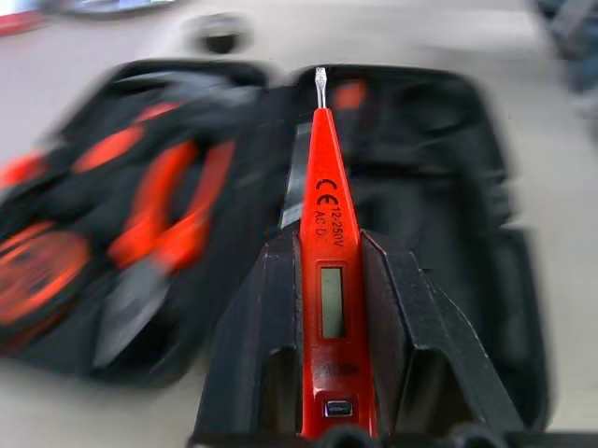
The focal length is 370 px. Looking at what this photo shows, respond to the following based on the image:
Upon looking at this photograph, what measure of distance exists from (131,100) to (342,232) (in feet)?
0.845

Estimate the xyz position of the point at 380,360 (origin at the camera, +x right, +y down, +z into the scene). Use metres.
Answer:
(0.016, 0.026, 0.071)

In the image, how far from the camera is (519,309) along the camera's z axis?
165 millimetres

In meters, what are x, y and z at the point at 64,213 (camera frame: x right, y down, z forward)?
(-0.139, -0.008, 0.219)

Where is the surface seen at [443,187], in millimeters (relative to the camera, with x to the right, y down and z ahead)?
(91, -25, 231)

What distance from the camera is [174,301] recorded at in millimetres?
178

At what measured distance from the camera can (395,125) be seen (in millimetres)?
248

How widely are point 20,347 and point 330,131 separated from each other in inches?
6.88

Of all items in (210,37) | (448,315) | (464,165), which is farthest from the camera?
(210,37)

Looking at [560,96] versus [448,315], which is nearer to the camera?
[448,315]

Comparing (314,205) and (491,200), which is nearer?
(314,205)

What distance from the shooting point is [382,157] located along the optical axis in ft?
0.769

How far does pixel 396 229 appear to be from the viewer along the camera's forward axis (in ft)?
0.647

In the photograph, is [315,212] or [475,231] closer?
[315,212]

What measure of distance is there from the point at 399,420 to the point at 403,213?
0.150 metres

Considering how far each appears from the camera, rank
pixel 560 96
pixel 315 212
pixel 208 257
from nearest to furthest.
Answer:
pixel 315 212 < pixel 208 257 < pixel 560 96

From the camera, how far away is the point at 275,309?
6.3cm

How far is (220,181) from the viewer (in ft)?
0.718

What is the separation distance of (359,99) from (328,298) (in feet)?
0.687

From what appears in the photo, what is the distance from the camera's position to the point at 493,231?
0.621ft

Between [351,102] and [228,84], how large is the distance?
98 millimetres

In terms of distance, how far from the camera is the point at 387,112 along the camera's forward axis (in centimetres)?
25.4
